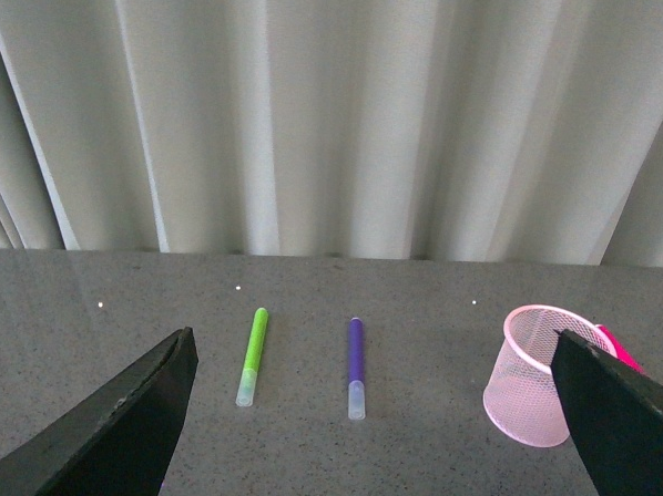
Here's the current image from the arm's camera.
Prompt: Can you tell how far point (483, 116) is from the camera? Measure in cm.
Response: It's roughly 56.5cm from the lens.

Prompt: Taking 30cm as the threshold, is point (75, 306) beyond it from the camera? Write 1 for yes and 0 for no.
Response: 1

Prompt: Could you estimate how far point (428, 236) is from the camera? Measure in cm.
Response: It's 69.6cm away.

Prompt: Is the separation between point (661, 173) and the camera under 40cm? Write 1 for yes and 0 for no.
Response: 0

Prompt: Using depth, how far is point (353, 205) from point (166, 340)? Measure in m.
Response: The distance is about 0.552m.

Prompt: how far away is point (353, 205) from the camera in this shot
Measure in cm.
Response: 63.4cm from the camera.

